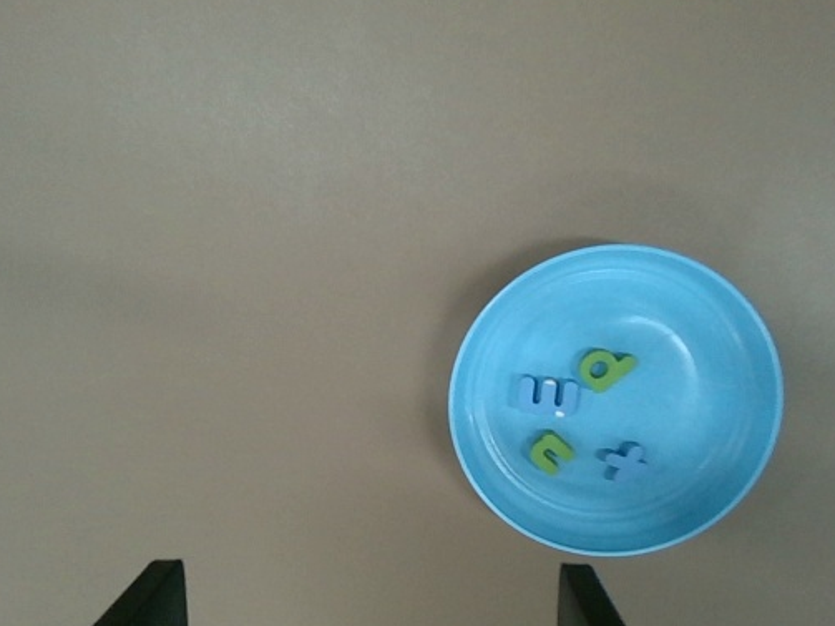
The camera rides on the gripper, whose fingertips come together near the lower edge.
<question>Are the gripper fingertips closer than 6.6 inches to the blue plate @ (618, 379)? Write 1 for yes and 0 for no.</question>
<answer>0</answer>
